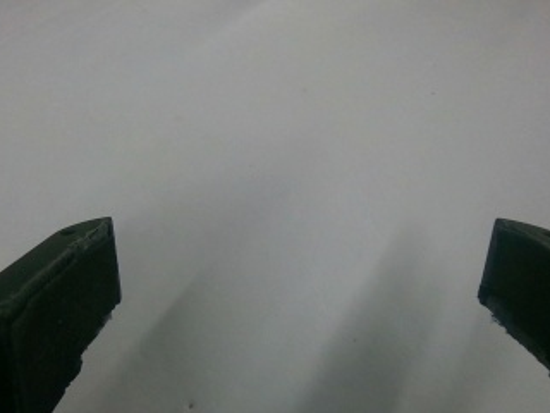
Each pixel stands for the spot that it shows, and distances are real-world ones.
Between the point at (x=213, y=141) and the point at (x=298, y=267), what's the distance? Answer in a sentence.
Going straight from the point at (x=213, y=141) to the point at (x=298, y=267) covers 6.4 centimeters.

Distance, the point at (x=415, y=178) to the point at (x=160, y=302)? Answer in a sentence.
The straight-line distance between the point at (x=415, y=178) and the point at (x=160, y=302) is 10.9 centimeters.

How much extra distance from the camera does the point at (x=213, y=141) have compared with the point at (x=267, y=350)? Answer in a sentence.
The front-to-back separation from the point at (x=267, y=350) back to the point at (x=213, y=141) is 4.2 centimeters.

